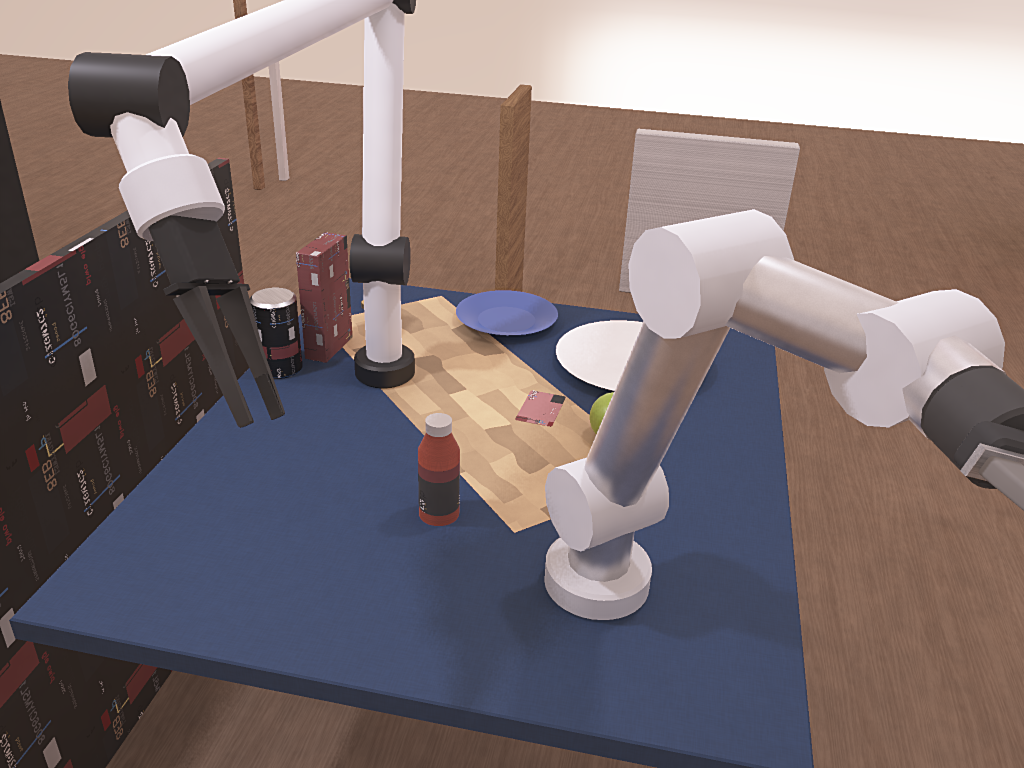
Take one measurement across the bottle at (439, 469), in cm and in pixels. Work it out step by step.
True size: about 4.7 cm
Edge pixels: (418, 469), (459, 469)
Size in the image = 459 - 418 = 41 px
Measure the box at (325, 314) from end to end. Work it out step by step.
True size: about 18.9 cm
Edge pixels: (320, 235), (328, 360)
Size in the image = sqrt((328 - 320)^2 + (360 - 235)^2) = 125 px
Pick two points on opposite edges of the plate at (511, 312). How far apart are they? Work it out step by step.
True size: about 17.1 cm
Edge pixels: (456, 312), (557, 312)
Size in the image = 557 - 456 = 101 px
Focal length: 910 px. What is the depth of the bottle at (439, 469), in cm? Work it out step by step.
Distance = focal length * true size / size in the image = 910 * 4.7 / 41 = 104.3 cm
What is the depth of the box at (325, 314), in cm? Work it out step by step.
Distance = focal length * true size / size in the image = 910 * 18.9 / 125 = 137.6 cm
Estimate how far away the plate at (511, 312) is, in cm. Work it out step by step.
Distance = focal length * true size / size in the image = 910 * 17.1 / 101 = 154.1 cm
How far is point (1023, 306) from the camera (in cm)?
321.6
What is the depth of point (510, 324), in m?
1.52
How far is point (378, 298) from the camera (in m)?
1.28
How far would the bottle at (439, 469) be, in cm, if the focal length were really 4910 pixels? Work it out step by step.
Distance = focal length * true size / size in the image = 4910 * 4.7 / 41 = 562.9 cm
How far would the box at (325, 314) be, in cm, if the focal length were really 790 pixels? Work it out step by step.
Distance = focal length * true size / size in the image = 790 * 18.9 / 125 = 119.4 cm
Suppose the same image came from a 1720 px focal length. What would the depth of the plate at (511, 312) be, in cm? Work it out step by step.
Distance = focal length * true size / size in the image = 1720 * 17.1 / 101 = 291.2 cm
